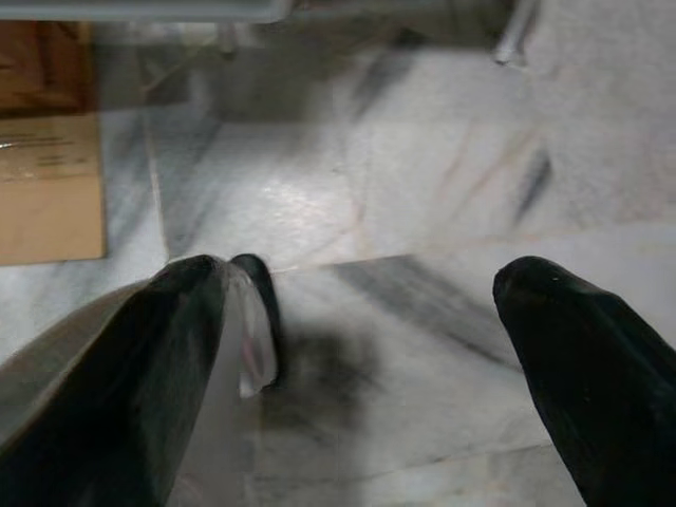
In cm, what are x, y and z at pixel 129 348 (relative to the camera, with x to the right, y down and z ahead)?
(-3.0, 1.4, 6.1)

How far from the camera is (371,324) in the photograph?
61.9cm

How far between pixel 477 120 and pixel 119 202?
529mm

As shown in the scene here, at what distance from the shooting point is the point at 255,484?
60.4 cm

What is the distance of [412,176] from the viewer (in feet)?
2.054

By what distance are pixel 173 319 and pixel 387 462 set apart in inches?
24.91

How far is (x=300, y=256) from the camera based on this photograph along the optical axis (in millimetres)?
610

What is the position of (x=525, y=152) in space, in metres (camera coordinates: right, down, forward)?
(0.280, -0.144, 0.642)

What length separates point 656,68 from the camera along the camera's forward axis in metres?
0.661

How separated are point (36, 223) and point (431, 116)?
0.576 metres

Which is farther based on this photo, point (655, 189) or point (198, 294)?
point (655, 189)

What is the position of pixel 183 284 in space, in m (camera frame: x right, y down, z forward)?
(-0.028, 0.007, 0.078)

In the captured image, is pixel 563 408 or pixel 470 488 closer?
pixel 563 408

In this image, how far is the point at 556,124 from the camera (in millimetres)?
646

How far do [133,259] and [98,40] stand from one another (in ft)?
1.006

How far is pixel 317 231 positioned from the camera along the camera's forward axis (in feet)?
2.010

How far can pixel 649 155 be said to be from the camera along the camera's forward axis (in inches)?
25.97

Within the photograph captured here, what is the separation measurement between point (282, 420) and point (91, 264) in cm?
34.6

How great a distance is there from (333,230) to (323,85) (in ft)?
0.691

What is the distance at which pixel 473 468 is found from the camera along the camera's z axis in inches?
24.72
